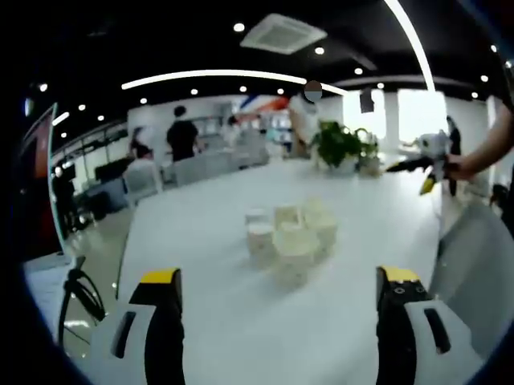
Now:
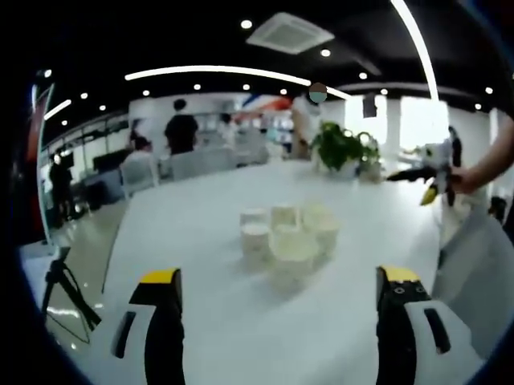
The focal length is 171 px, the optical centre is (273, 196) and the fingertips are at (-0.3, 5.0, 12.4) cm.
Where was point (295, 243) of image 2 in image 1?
[297, 240]
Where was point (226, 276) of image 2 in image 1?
[231, 275]
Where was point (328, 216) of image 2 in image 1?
[328, 212]
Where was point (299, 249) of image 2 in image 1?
[302, 245]
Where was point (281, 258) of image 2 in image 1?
[285, 254]
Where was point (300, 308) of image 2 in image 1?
[304, 302]
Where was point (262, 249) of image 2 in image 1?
[266, 247]
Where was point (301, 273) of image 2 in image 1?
[304, 266]
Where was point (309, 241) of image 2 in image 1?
[311, 237]
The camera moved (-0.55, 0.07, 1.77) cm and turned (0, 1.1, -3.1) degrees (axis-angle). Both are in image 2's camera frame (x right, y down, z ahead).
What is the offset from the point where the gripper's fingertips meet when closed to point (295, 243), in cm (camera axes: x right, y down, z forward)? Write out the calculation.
In image 1: (297, 240)
Lens distortion: small
Without the rotation = (297, 240) rotated by (0, -1.1, 3.1) degrees = (291, 241)
Shift in x = 291 - 295 = -4 px, too small to triangulate
Depth by eye ≈ 27.1 cm
Right of the camera ≈ 3.5 cm
Down from the camera ≈ 7.6 cm
From the fingertips = (right, down, depth) - fingertips = (3.5, 7.6, 27.1) - (-0.3, 5.0, 12.4) = (3.8, 2.6, 14.7) cm
Would the fingertips close on that exact spot? no
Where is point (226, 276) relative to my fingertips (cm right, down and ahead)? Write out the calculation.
In image 1: (231, 275)
Lens distortion: too large to triangulate
Depth by eye ≈ 29.6 cm
Right of the camera ≈ -9.2 cm
Down from the camera ≈ 15.3 cm
From the fingertips = (right, down, depth) - fingertips = (-9.2, 15.3, 29.6) - (-0.3, 5.0, 12.4) = (-8.9, 10.3, 17.2) cm
Would the fingertips close on that exact spot? no
